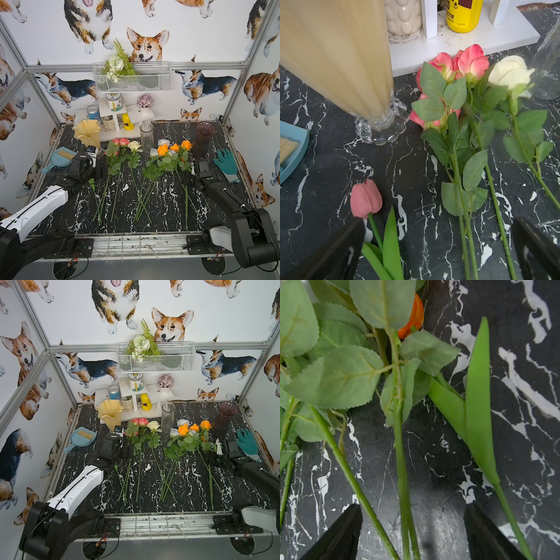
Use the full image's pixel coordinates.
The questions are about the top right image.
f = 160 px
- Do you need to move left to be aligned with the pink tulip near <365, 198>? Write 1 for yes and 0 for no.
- 1
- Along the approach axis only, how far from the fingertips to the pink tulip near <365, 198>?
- 78 millimetres
